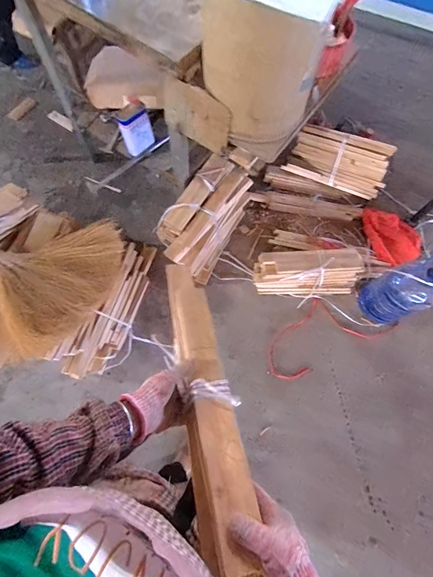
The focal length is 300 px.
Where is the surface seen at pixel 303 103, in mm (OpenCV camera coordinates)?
(233, -498, 798)

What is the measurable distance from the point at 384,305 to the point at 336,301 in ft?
0.728

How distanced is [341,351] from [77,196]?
1370 millimetres

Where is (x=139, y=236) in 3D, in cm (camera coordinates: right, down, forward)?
(-34.9, -23.4, 134.0)

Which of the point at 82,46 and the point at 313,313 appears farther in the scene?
the point at 82,46

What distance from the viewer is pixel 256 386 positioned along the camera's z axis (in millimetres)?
1214

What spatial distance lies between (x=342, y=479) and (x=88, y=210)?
155.9 cm

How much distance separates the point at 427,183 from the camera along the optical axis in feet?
5.293

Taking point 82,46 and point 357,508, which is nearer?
point 357,508

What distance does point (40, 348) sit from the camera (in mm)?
966

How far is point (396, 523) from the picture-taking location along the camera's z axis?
1.041 m

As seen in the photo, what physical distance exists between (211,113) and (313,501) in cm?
136.1

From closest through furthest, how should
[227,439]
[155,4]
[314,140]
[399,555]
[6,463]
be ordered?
[6,463], [227,439], [155,4], [399,555], [314,140]

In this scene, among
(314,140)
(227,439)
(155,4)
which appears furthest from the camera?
(314,140)

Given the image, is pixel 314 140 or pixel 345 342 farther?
pixel 314 140

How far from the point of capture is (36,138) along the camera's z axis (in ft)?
4.994

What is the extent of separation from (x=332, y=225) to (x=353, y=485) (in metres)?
1.116

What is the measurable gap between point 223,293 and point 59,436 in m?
1.007

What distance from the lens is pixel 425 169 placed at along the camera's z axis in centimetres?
161.0

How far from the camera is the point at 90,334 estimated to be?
106.6cm

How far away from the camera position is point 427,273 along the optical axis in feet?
3.437

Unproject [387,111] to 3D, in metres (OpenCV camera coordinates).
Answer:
(0.955, -0.993, 1.663)

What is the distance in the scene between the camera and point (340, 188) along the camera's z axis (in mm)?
1494
